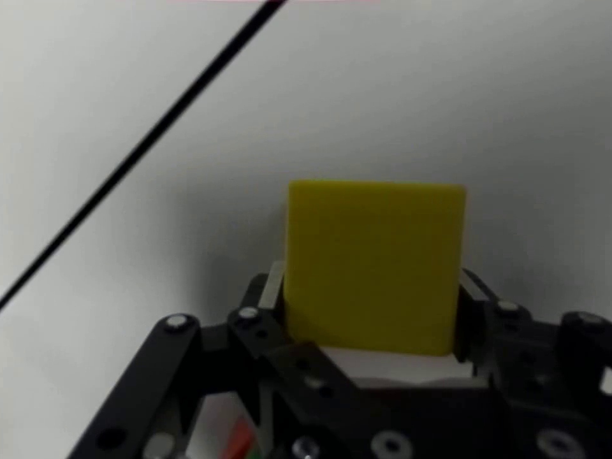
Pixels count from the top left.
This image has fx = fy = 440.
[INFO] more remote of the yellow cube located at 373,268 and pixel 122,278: Pixel 122,278
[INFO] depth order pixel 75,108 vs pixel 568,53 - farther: Pixel 75,108
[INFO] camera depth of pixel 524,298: 23.6 centimetres
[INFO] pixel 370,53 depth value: 21.2 centimetres
